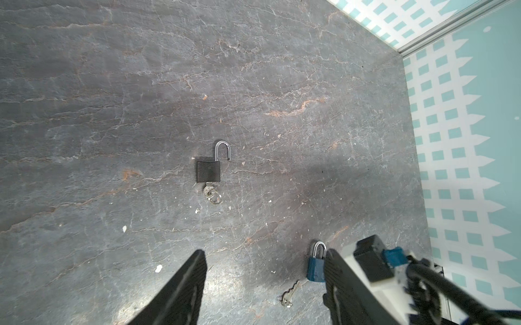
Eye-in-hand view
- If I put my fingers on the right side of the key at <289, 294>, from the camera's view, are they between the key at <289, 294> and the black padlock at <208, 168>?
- no
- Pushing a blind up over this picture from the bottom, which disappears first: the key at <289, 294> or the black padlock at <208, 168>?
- the key
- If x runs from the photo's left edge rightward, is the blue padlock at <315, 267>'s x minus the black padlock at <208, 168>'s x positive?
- yes
